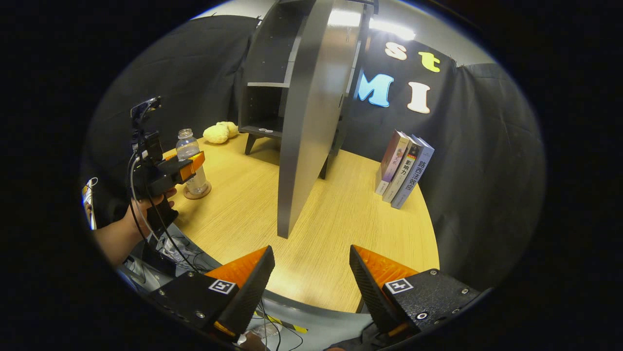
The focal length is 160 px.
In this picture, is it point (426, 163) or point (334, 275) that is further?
point (426, 163)

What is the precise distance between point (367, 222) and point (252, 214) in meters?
0.31

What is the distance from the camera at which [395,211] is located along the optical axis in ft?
1.49

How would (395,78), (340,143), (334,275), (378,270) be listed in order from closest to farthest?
(378,270)
(334,275)
(340,143)
(395,78)

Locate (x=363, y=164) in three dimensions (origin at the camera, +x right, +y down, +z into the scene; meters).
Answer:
(0.248, -0.082, 0.719)

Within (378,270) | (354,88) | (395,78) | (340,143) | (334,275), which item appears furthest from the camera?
(395,78)

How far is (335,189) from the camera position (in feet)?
1.66

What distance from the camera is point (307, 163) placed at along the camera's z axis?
0.17 metres

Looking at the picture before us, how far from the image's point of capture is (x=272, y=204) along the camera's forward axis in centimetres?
40.1

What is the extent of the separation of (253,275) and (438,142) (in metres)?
1.10

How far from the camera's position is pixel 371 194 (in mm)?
518

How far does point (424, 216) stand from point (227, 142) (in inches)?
36.59

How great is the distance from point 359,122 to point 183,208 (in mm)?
1014

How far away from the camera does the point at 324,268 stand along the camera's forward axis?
0.873 feet

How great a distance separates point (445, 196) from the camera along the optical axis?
2.002ft

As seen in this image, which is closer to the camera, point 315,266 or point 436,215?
point 315,266

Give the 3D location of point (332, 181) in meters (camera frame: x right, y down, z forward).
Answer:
(0.071, 0.010, 0.543)

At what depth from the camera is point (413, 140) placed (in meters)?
0.42

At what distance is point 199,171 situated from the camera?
1.073 ft

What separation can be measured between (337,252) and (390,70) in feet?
4.02

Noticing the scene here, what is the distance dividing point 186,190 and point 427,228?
2.557ft

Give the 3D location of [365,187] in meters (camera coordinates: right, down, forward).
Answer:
(0.195, 0.035, 0.550)

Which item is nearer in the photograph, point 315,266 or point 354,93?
point 315,266
